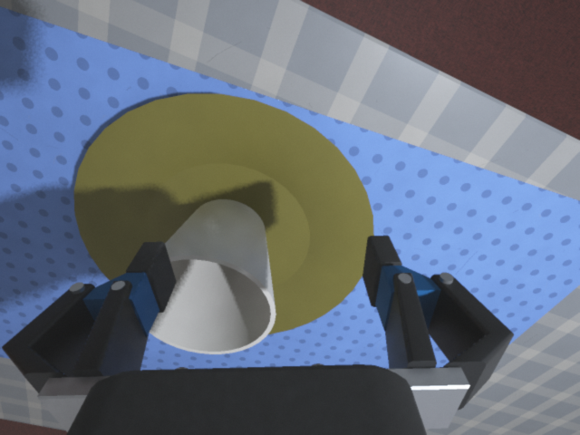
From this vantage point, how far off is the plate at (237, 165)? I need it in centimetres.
~22.5 cm

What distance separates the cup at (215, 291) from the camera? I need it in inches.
~9.7 in

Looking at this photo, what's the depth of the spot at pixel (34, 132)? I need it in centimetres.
~21.9 cm

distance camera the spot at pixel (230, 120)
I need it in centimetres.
~19.9 cm

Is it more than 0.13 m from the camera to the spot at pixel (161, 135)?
yes

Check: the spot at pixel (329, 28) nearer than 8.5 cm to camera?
no

